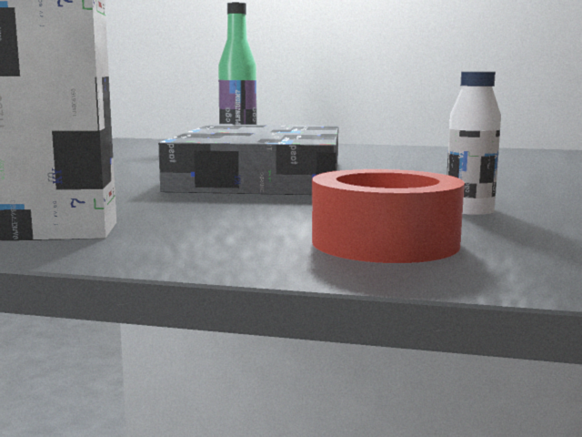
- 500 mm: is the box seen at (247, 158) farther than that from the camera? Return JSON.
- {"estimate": true}
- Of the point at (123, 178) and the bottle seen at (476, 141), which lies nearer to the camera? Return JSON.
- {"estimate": "bottle seen at (476, 141)"}
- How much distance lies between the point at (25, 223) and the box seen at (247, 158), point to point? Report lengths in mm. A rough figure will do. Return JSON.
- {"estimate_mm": 257}
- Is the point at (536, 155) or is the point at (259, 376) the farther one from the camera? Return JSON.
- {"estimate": "point at (259, 376)"}
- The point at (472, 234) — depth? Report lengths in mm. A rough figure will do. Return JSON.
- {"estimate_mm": 527}
